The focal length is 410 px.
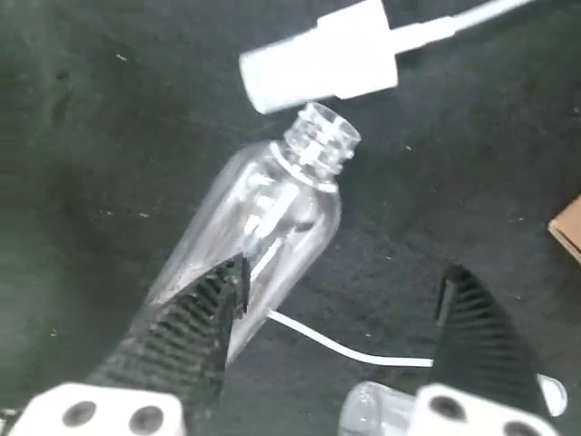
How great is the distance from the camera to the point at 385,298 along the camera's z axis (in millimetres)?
175

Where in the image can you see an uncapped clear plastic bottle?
(262, 219)

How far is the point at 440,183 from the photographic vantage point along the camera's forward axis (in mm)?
145

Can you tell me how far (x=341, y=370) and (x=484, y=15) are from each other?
0.158 meters

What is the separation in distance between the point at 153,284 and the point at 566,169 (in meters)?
0.162

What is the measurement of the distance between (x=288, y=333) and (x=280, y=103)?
0.362ft

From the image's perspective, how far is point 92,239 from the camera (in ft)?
0.539

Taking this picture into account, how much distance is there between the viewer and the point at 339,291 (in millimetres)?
174

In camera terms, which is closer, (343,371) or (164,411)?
(164,411)

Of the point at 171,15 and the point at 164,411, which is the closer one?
the point at 164,411

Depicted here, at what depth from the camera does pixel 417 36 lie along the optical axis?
0.394ft

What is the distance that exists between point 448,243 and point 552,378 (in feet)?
0.332

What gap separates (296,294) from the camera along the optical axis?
0.577 feet

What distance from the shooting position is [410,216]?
6.02 inches

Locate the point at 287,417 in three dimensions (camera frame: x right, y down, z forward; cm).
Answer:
(0.1, 10.9, 22.2)

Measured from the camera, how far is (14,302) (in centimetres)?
18.3

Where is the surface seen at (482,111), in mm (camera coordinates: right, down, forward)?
(63, -33, 131)

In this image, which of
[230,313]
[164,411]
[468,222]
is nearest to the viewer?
[164,411]
